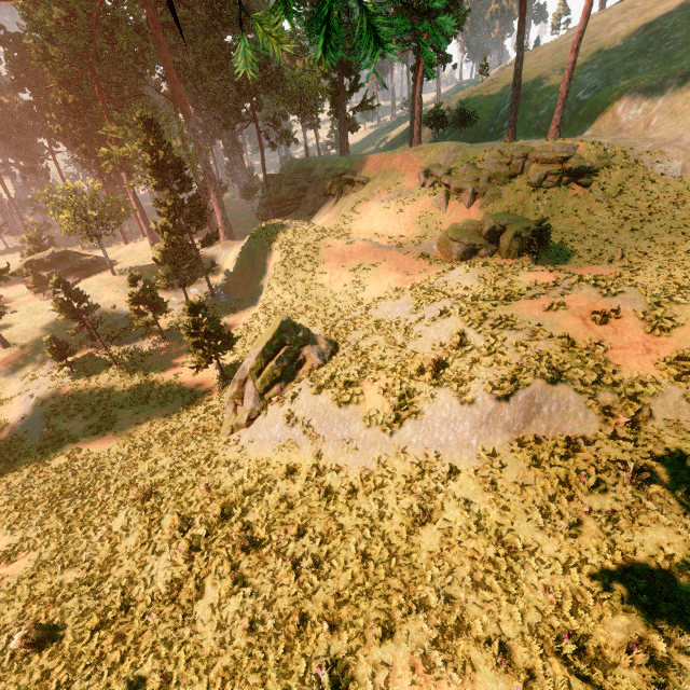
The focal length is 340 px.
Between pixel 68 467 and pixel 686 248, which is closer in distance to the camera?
pixel 68 467

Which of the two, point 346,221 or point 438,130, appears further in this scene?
point 438,130

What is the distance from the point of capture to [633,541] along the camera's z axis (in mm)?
7348

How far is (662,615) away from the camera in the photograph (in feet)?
20.8

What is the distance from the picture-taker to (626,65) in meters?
36.8

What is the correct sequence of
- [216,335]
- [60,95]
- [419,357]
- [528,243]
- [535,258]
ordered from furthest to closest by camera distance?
[60,95], [535,258], [528,243], [216,335], [419,357]

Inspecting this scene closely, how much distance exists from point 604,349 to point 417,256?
2063 cm

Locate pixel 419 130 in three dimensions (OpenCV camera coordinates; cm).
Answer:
(833, -2379, 3834)

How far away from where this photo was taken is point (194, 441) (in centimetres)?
1708

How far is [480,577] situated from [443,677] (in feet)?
6.91

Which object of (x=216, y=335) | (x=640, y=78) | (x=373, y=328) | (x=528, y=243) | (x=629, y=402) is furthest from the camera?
(x=640, y=78)

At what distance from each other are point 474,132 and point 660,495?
176 ft

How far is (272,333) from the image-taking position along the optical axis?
51.6ft

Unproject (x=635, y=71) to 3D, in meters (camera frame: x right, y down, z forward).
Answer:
(29.98, -28.20, 35.59)

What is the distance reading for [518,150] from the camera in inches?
1163

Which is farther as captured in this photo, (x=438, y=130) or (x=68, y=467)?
(x=438, y=130)

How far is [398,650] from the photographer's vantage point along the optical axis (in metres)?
7.06

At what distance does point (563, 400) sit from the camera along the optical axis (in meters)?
10.0

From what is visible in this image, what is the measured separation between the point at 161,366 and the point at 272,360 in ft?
49.9

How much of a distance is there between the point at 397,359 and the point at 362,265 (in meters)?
15.1

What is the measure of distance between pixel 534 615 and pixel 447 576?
5.95 ft

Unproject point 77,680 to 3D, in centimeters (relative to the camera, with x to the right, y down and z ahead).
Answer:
(-680, 853, 876)

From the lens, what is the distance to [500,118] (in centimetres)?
4559
